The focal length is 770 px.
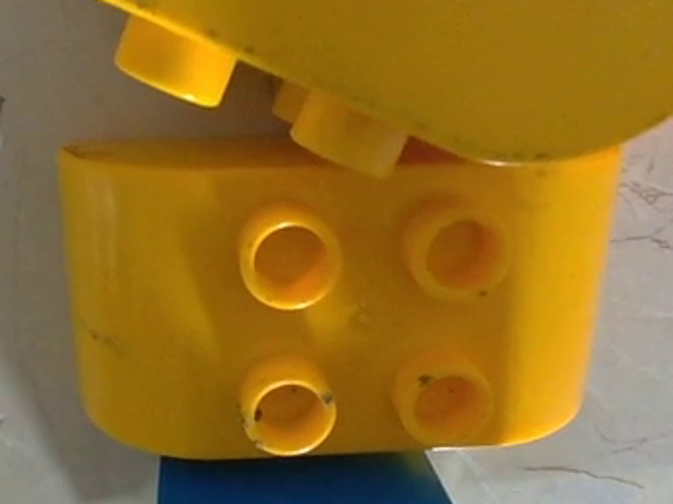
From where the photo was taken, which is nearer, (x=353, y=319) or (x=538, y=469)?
(x=353, y=319)

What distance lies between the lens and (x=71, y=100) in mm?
85

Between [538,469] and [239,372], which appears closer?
[239,372]

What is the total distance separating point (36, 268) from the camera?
0.089 metres

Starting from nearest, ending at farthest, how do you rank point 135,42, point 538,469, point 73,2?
point 135,42, point 73,2, point 538,469

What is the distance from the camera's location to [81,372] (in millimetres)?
87

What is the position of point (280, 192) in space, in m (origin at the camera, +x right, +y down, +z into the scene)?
(-0.005, -0.005, 0.071)

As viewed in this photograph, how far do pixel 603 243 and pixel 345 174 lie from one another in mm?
31

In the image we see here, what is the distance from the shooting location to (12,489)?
98 mm

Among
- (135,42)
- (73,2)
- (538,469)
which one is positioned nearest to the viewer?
(135,42)

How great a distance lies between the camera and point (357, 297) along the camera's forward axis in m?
0.076

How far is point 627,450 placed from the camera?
113 mm

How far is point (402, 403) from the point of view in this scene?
79 mm

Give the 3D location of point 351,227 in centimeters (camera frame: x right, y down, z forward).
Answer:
(0.1, -0.2, 7.3)

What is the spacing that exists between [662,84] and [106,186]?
4.9 cm

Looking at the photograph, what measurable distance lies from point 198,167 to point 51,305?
0.033 m

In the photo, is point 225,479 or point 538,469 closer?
point 225,479

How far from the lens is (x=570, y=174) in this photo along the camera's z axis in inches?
3.08

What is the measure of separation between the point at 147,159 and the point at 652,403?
7.8 cm

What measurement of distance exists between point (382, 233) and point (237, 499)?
0.032 m

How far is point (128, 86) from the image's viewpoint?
85mm

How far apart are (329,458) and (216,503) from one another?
0.014m

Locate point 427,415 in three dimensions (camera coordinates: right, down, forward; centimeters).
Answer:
(0.9, 1.7, 8.1)
